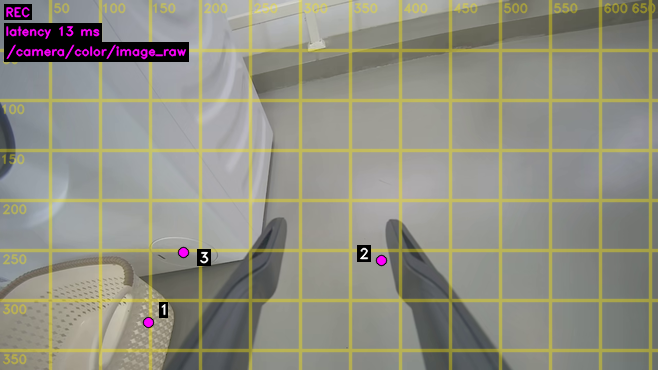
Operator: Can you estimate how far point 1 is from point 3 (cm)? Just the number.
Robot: 9.3
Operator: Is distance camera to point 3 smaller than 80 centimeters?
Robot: Yep
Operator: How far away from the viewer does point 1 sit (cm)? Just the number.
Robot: 30.2
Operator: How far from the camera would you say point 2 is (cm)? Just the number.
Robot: 36.2
